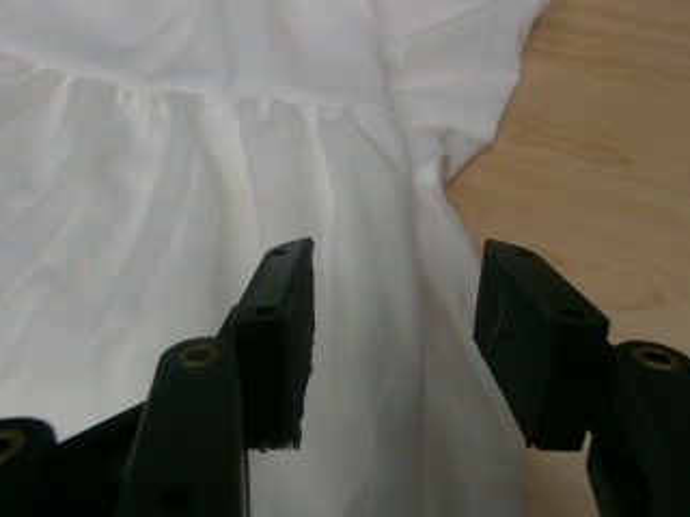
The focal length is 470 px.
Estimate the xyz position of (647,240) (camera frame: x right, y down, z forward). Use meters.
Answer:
(0.108, -0.007, 0.164)

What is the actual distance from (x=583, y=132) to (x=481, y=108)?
4.3 centimetres

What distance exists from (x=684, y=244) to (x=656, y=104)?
2.92 inches

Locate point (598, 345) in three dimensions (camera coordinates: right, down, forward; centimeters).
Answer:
(4.0, 1.4, 7.2)

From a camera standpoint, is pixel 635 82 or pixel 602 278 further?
pixel 635 82

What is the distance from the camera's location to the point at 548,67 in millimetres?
218

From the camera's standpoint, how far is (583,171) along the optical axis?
183 millimetres

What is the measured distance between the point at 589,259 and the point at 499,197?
4.0 cm

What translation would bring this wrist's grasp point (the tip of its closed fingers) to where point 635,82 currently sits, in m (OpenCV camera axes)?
(0.121, -0.086, 0.096)

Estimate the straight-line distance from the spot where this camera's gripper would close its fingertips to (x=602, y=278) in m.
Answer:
0.090

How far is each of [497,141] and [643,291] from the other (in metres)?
0.081

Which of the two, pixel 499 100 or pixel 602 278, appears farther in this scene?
pixel 499 100

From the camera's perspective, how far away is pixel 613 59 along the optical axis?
218 millimetres

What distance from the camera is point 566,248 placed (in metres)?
0.165

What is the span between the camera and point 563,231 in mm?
169

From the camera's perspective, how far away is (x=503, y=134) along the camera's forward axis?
197 millimetres

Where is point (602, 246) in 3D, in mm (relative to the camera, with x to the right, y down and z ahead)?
(92, -4, 164)

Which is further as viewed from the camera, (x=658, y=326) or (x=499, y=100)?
(x=499, y=100)

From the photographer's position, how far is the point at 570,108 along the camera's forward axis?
0.664 feet

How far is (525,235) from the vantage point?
0.169 metres

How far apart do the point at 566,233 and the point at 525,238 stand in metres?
0.015

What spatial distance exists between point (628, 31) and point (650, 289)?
0.149 m

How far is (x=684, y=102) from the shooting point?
199 mm
